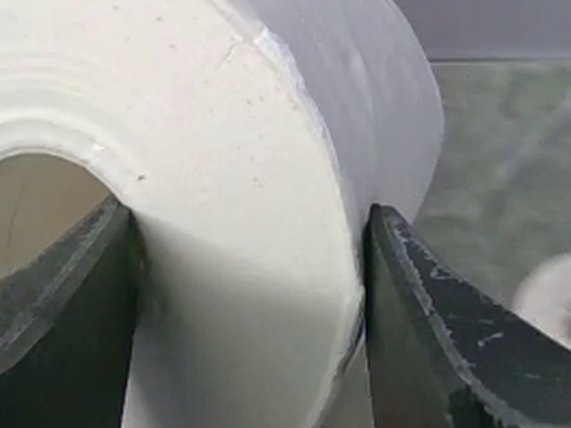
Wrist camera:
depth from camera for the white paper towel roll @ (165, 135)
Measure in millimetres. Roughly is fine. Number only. 133
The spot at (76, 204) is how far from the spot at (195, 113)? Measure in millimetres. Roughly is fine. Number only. 42
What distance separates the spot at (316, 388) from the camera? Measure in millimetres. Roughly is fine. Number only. 139
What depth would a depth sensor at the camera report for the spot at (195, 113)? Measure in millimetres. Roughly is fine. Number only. 130
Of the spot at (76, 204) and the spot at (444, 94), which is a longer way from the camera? spot at (444, 94)
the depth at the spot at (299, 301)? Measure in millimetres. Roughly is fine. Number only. 135
